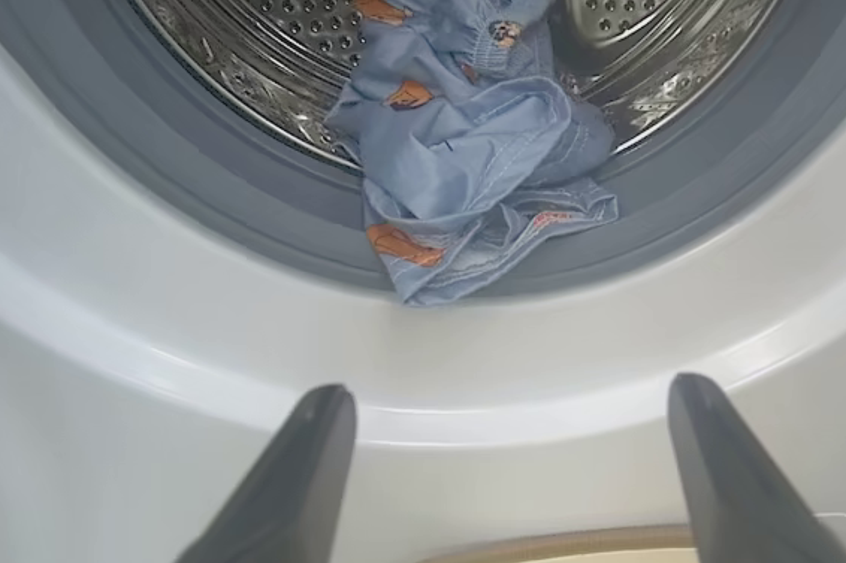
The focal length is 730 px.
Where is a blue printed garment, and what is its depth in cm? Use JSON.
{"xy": [477, 144], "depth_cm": 29.9}
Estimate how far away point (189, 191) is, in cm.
28.2
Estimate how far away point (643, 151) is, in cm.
35.2
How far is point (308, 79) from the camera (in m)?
0.613
